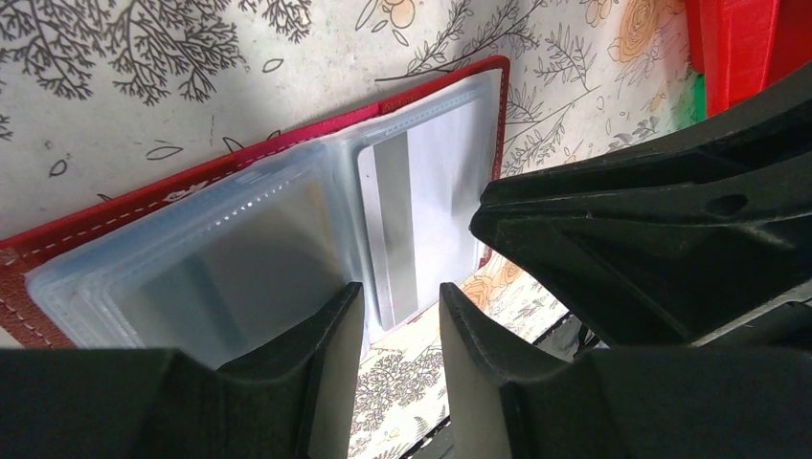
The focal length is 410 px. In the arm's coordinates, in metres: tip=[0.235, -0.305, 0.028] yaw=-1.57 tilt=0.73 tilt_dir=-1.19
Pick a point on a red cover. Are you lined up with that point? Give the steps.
Red cover: at (43, 243)
Spot straight below the gripper: (384, 270)
Gap right in the picture ≈ -0.084 m
Gap up in the picture ≈ 0.050 m
Picture right, in the arm's axes = (cos(yaw), sin(yaw)) = (cos(-1.57), sin(-1.57)) = (0.001, -1.000)
Picture up, in the arm's axes = (-sin(yaw), cos(yaw)) = (1.000, 0.001)
Move = gap right × picture right + gap up × picture up = -0.084 × (0.001, -1.000) + 0.050 × (1.000, 0.001) = (0.050, 0.084) m
Target = tip + move = (0.235, -0.305) + (0.050, 0.084) = (0.285, -0.221) m
Distance to move = √(0.050² + 0.084²) = 0.098 m
Lined up (within 0.02 m)? 0.098 ≥ 0.02, so no
